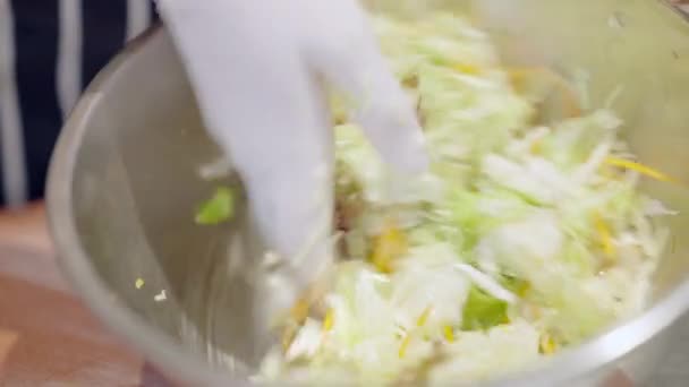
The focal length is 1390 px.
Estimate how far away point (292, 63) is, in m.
0.636
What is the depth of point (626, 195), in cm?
74.4
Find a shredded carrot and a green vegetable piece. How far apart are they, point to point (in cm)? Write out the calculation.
Shredded carrot: pixel (554, 79), depth ≈ 78.1 cm
Green vegetable piece: pixel (483, 311), depth ≈ 72.1 cm
Offset across the image ≈ 13.3 cm
Depth offset = 78.1 − 72.1 = 6.0 cm
Distance = √(offset across the image² + depth offset²) = √(13.3² + 6.0²) = 14.6 cm
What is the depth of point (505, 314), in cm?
71.8
